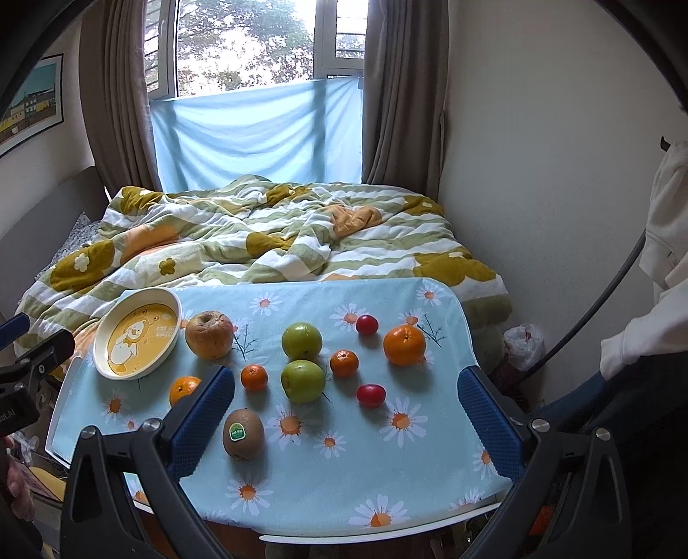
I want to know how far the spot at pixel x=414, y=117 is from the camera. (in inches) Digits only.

45.6

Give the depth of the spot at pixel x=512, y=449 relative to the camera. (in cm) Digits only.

6.0

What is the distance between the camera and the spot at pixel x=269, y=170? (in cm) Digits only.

143.6

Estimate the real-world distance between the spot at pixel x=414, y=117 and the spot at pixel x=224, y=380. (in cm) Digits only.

151.3

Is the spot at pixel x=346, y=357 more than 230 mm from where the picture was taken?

yes

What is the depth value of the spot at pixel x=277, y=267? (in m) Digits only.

0.679

